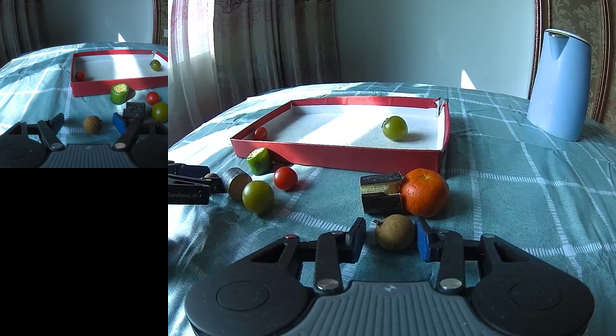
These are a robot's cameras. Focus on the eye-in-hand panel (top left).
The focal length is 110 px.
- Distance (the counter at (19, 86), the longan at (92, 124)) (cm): 24.2
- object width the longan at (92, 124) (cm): 2.6
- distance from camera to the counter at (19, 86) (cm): 26.0
